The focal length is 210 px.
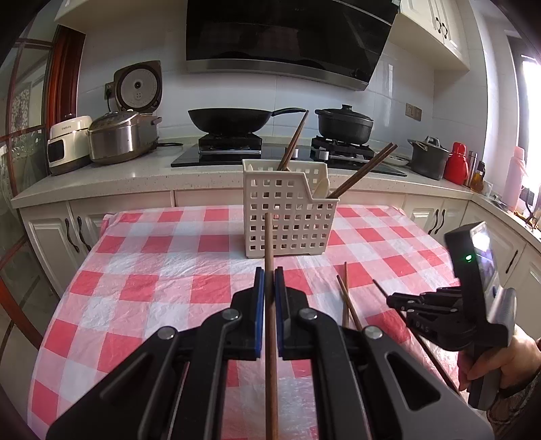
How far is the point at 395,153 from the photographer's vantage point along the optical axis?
1178mm

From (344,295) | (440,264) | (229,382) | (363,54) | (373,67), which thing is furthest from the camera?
(373,67)

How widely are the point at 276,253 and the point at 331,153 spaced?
53.9 centimetres

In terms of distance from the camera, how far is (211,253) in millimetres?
348

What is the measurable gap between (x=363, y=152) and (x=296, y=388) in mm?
807

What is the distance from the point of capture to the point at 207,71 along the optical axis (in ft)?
2.470

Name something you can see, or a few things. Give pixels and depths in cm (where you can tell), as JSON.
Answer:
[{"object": "white perforated basket", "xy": [287, 213], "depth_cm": 31.1}, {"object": "red-checked tablecloth", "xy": [168, 270], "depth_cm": 29.6}, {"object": "black pot", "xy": [344, 123], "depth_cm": 67.4}, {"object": "red kettle", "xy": [456, 162]}, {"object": "wok", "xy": [230, 120], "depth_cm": 59.5}, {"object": "brown chopstick", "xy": [269, 250], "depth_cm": 14.6}]

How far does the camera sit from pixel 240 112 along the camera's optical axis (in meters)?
0.570

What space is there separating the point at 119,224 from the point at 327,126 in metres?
0.761

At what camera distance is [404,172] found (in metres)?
0.741

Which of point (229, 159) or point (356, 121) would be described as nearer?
point (229, 159)

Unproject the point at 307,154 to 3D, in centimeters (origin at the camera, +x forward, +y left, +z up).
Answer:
(73.6, -13.8, 25.2)

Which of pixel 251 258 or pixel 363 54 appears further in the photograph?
pixel 363 54

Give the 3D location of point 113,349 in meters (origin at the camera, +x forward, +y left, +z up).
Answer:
(0.159, 0.183, -0.149)

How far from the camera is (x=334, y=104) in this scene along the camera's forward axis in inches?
38.30

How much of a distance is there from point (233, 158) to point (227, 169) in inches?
5.11

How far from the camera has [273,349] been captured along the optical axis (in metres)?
0.102

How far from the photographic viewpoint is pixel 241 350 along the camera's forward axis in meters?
0.065
